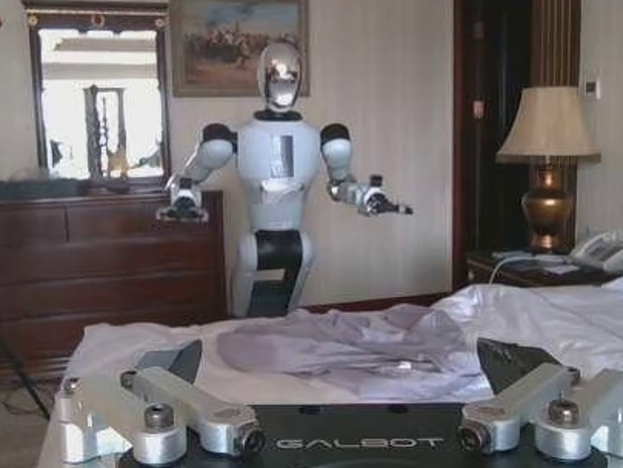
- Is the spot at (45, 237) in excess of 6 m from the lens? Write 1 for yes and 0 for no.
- 0
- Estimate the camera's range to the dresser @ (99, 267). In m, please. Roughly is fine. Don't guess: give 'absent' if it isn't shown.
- I'd estimate 3.0 m.
